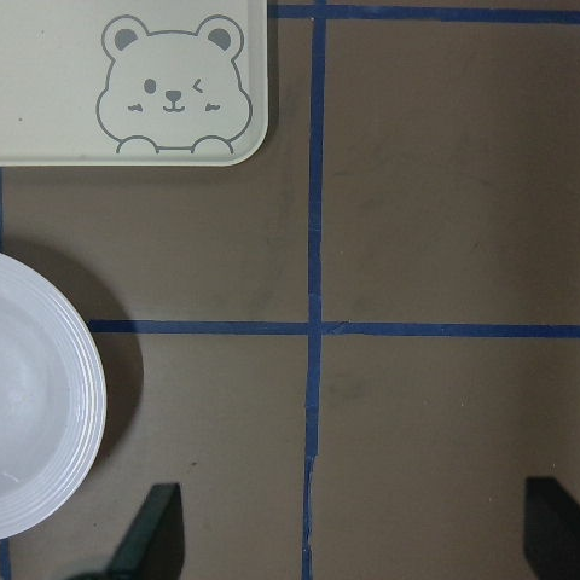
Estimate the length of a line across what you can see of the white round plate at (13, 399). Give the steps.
Physical size ≈ 20.5 cm
Opposite edges: (12, 260), (12, 534)
Size in the image = 534 − 260 = 274 px
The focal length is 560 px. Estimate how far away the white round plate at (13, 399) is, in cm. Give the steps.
Depth = focal length × physical size ÷ size in the image = 560 × 20.5 ÷ 274 = 41.9 cm
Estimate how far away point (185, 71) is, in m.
0.414
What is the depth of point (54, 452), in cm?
41.5
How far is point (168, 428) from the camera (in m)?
0.436
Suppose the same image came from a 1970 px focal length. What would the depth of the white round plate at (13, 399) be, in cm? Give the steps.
Depth = focal length × physical size ÷ size in the image = 1970 × 20.5 ÷ 274 = 147.4 cm
